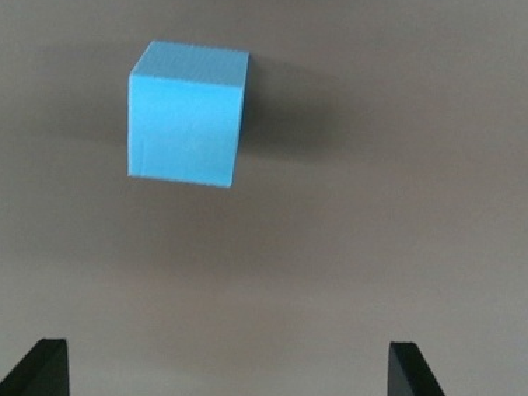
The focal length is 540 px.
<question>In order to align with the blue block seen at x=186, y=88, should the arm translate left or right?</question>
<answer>Looks like left.</answer>
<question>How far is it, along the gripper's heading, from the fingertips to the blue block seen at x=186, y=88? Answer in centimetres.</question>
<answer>10.6 centimetres forward.</answer>
